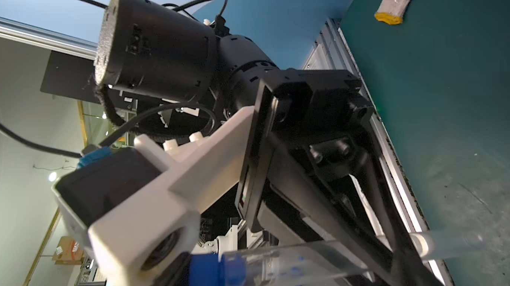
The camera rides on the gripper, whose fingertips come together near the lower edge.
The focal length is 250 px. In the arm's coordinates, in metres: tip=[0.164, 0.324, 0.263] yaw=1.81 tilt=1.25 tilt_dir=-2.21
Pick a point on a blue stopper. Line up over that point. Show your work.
Blue stopper: pixel (209, 280)
Spot straight below the gripper: (312, 267)
Error right in the picture: about -0.012 m
Error up in the picture: about -0.003 m
Picture right, in the arm's axes = (cos(yaw), sin(yaw)) = (cos(1.81), sin(1.81)) = (-0.237, 0.972)
Picture up, in the arm's axes = (-sin(yaw), cos(yaw)) = (-0.972, -0.237)
Move = error right * picture right + error up * picture up = -0.012 * (-0.237, 0.972) + (-0.003) * (-0.972, -0.237) = (0.006, -0.011) m
Target = tip + move = (0.164, 0.324) + (0.006, -0.011) = (0.170, 0.313) m
Length of the move = sqrt(0.006^2 + (-0.011)^2) = 0.013 m
Lined up before moving (within 0.02 m)? 0.013 < 0.02, so yes
